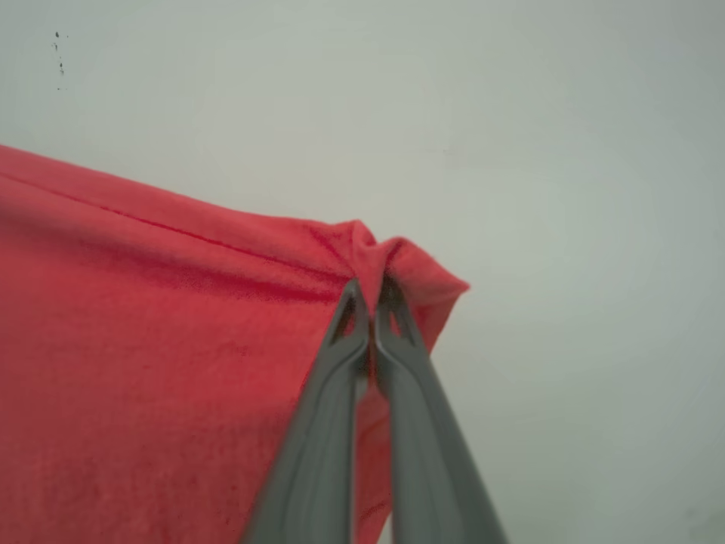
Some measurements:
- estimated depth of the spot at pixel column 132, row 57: 35.1 centimeters.
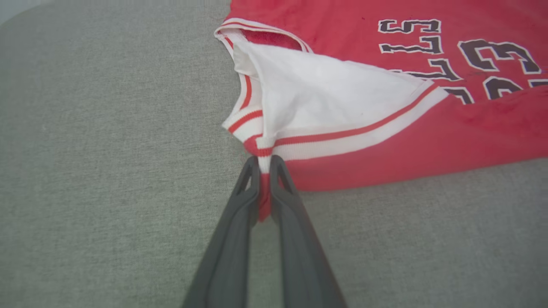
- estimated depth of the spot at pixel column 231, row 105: 17.3 centimeters.
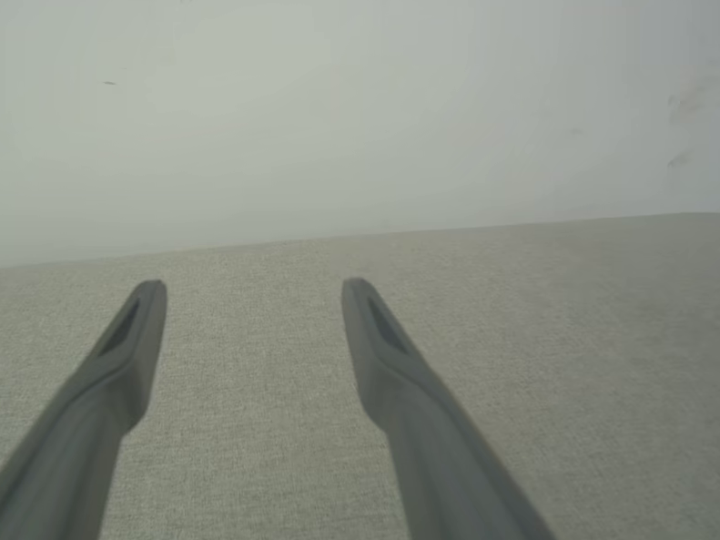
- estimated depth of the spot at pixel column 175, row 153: 54.9 centimeters.
